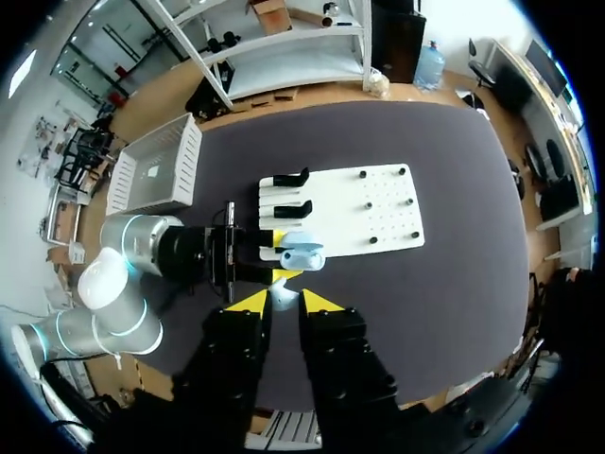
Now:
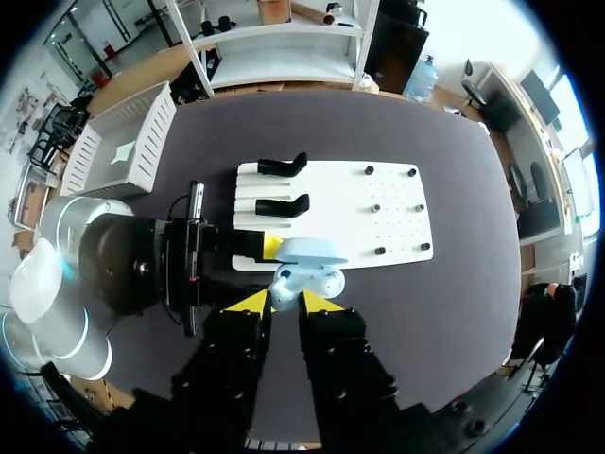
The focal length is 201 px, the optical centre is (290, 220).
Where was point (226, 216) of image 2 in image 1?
[253, 220]
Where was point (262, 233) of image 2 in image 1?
[273, 230]
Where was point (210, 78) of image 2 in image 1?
[226, 91]
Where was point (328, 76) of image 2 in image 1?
[338, 75]
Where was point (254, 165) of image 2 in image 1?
[271, 179]
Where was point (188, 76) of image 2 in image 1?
[205, 89]
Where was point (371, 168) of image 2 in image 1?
[364, 173]
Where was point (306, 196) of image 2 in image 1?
[310, 201]
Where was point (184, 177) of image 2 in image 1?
[217, 191]
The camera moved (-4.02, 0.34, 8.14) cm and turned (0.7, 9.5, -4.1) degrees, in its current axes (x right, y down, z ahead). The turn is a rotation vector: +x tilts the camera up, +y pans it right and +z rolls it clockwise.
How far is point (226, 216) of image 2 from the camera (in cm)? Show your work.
Same point in image 1: (253, 220)
Lens distortion: small
Corrected for the turn = (253, 220) rotated by (-0.7, -9.5, 4.1) degrees = (217, 219)
Parallax in x = 217 - 226 = -9 px, too small to triangulate
Estimated depth ≈ 28.1 cm
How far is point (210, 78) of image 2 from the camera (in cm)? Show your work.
Same point in image 1: (226, 91)
Lens distortion: too large to triangulate
Estimated depth ≈ 118.1 cm
